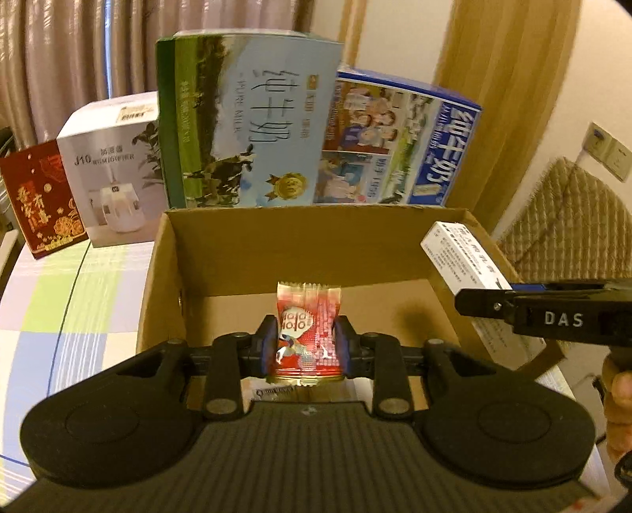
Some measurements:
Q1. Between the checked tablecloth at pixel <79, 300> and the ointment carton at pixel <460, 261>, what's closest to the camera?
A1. ointment carton

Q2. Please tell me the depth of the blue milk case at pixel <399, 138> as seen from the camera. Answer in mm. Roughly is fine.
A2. 419

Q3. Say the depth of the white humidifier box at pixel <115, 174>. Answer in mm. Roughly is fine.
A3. 291

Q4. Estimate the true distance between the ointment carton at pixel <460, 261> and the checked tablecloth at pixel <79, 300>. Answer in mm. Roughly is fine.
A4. 416

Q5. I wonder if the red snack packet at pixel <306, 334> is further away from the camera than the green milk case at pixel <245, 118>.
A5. nope

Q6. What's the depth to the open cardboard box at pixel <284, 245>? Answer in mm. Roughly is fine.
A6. 295

